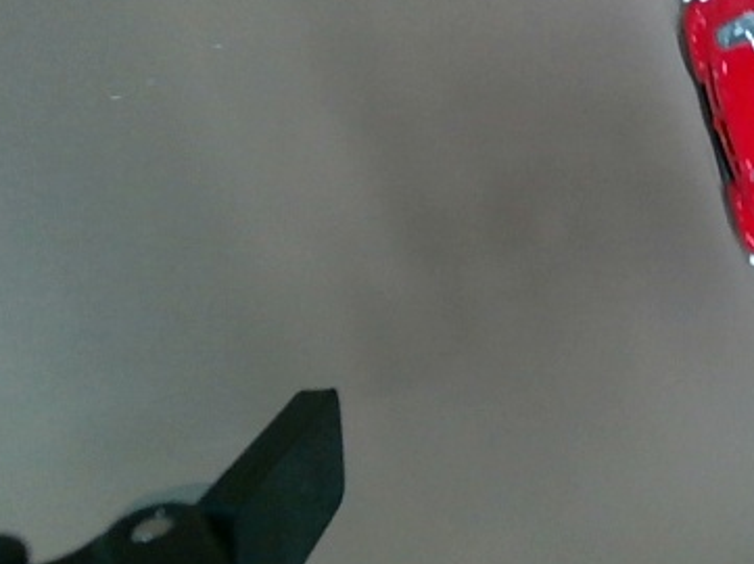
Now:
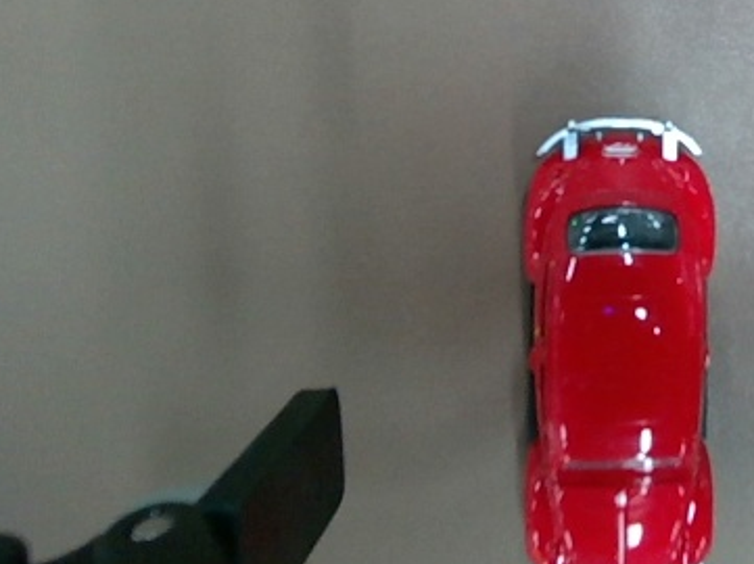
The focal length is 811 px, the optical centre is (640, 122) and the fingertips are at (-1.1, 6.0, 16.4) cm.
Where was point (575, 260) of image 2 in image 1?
[725, 59]
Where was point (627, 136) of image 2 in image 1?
out of view
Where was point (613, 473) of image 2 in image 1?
out of view
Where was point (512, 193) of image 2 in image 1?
[671, 29]
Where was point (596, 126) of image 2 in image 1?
out of view
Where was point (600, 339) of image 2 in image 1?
out of view
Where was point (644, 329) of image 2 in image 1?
out of view
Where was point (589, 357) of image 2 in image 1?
[751, 112]
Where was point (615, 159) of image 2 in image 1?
out of view
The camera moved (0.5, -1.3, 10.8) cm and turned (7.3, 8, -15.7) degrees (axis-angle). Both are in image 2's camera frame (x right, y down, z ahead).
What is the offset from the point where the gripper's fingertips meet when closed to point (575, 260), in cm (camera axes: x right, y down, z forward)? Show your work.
Match in image 1: (725, 59)
Lens distortion: small
Corrected for the turn = (725, 59) rotated by (-7.3, -8, 15.7) degrees = (612, 171)
Shift in y = 171 − 260 = -89 px
Pixels from centre = 171 − 122 = 49 px
Depth = (focal length × move down − pixels from centre × move ahead) / shift = (811 × (-1.3) − 49 × 10.8) / (-89) = (-1054.3 − 529.2) / (-89) = -1583.5 / (-89) = 17.8 cm
Right of the camera = (x − centre x) × depth / focal length = (575 − 640) × 17.8 / 811 = -1.4 cm
Down from the camera = (y − centre y) × depth / focal length = (260 − 122) × 17.8 / 811 = 3.0 cm
From the fingertips = (right, down, depth) − fingertips = (-1.4, 3.0, 17.8) − (-1.1, 6.0, 16.4) = (-0.3, -3.0, 1.4) cm
Would closing now pinch that exact spot? no
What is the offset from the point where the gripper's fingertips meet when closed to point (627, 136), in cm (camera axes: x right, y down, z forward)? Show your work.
Match in image 1: out of view, so can't triangulate
Depth ≈ 19.0 cm
Right of the camera = (x − centre x) × depth / focal length = (627 − 640) × 19.0 / 811 = -0.3 cm
Down from the camera = (y − centre y) × depth / focal length = (136 − 122) × 19.0 / 811 = 0.3 cm
From the fingertips = (right, down, depth) − fingertips = (-0.3, 0.3, 19.0) − (-1.1, 6.0, 16.4) = (0.8, -5.7, 2.6) cm
Would closing now pinch that exact spot? no
